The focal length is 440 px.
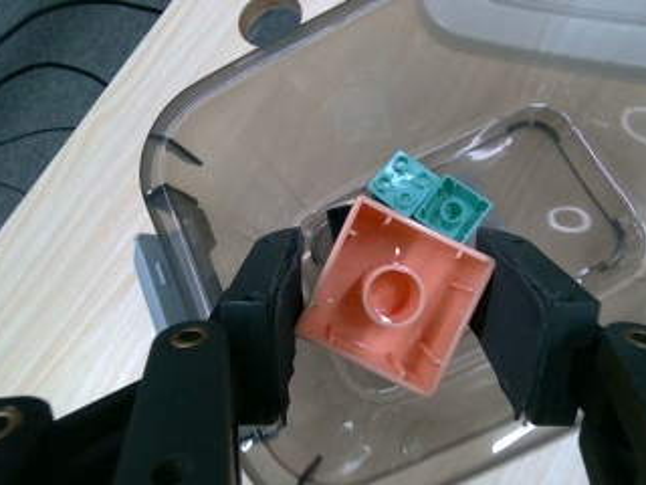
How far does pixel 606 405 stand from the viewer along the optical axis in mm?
65

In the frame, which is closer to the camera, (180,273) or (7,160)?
(180,273)

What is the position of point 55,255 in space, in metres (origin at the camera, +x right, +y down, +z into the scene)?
(-0.191, 0.009, 0.324)

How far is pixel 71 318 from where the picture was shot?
0.31m

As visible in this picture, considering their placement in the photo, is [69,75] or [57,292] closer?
[57,292]

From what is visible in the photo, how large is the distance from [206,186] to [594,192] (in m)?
0.22

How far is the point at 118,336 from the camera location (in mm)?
299

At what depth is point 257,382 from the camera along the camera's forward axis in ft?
0.26

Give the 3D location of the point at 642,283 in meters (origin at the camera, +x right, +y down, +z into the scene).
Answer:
(0.184, 0.024, 0.239)

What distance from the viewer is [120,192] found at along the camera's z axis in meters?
0.33

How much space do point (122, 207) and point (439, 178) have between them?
0.22 m

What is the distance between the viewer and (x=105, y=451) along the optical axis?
66 millimetres

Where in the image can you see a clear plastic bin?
[257,112]

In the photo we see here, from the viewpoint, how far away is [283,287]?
0.09 m

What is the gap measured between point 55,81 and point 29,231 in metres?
1.08

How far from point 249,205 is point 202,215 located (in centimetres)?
5.3

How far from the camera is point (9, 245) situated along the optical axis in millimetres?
335

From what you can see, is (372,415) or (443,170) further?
(443,170)

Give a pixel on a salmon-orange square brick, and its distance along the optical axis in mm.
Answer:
(394,294), 96 mm
